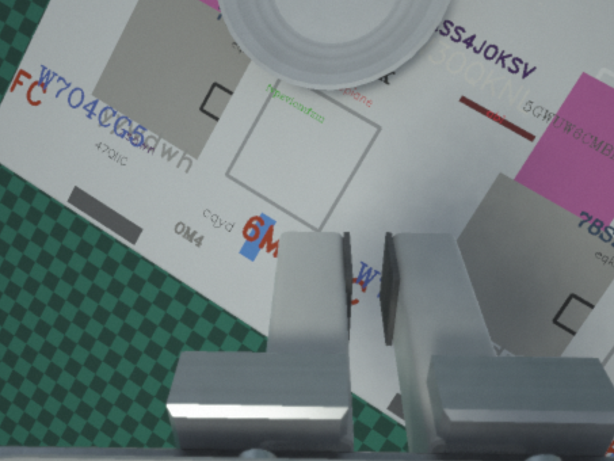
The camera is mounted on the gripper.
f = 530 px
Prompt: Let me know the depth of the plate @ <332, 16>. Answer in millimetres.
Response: approx. 332 millimetres

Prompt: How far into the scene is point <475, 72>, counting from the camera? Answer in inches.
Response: approx. 12.7 inches

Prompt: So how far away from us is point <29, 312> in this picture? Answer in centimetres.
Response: approx. 116.2 centimetres

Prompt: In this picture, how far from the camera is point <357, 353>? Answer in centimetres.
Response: approx. 34.9 centimetres

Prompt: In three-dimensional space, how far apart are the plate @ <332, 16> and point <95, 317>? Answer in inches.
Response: approx. 38.6 inches

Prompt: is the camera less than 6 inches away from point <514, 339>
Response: no

